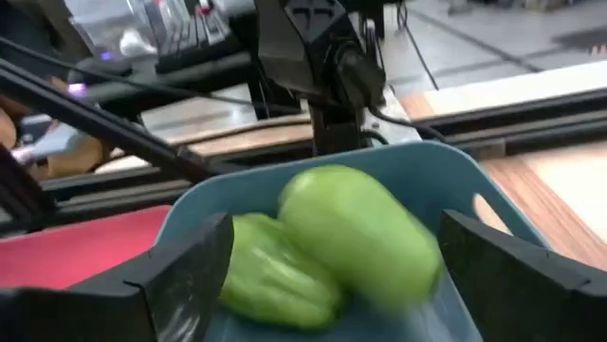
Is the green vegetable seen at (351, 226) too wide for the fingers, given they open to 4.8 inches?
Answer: No.
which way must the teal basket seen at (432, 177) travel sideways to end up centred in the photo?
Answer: left
